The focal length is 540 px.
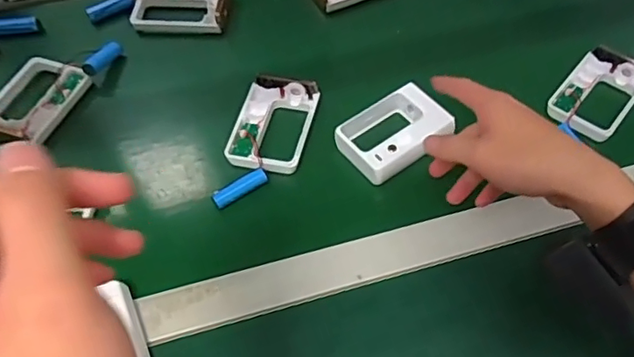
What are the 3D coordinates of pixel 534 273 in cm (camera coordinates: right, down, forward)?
(17.7, 7.6, 41.7)

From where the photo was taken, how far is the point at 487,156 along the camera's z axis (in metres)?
0.370

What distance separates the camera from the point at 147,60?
62.2 cm

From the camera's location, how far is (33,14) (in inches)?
26.34

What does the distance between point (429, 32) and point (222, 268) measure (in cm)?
34.5

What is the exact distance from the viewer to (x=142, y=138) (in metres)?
0.568

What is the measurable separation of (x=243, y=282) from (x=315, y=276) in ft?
0.187

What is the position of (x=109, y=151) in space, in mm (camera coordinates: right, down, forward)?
(-197, -23, 566)

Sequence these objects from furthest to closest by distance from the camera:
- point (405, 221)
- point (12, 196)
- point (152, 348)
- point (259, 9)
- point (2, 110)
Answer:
point (259, 9) > point (2, 110) > point (405, 221) > point (152, 348) > point (12, 196)

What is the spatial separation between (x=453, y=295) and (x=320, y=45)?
0.322 meters

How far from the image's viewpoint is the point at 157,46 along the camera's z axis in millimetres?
631

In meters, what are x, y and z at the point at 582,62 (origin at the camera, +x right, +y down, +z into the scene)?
(0.278, -0.121, 0.552)

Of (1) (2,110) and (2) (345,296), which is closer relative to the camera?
(2) (345,296)

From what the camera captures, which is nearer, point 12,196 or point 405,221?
point 12,196

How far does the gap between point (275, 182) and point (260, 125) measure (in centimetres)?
6.4

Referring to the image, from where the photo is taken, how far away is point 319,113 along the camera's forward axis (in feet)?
1.778

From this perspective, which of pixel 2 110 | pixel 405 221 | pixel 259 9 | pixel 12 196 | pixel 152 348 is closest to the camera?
pixel 12 196

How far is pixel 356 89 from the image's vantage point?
0.568m

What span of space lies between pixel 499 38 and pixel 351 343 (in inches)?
14.94

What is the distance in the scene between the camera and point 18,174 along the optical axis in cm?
18.2

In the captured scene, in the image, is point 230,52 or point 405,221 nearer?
point 405,221

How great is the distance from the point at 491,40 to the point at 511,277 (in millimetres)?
290

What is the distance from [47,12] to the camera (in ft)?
2.205
